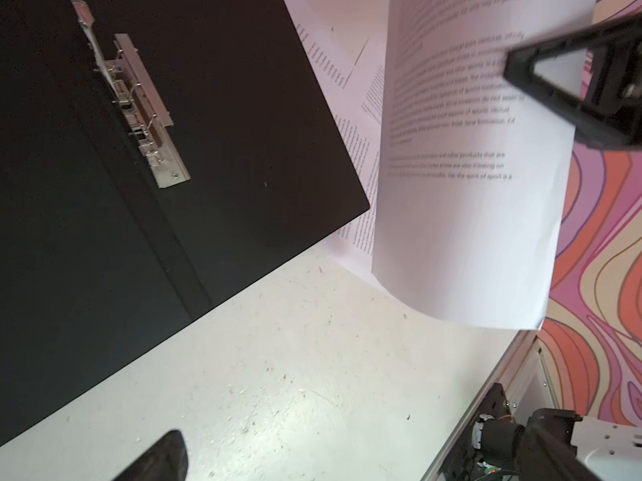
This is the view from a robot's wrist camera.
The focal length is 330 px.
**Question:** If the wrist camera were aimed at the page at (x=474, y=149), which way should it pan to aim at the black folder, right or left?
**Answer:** left

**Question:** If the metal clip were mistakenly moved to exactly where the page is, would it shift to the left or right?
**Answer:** right

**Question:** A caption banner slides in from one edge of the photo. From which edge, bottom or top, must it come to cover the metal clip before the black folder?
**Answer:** top

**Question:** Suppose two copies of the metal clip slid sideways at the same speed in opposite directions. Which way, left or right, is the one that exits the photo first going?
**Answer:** left

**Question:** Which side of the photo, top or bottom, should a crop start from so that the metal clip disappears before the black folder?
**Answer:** top

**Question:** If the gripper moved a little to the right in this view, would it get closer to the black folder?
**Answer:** no

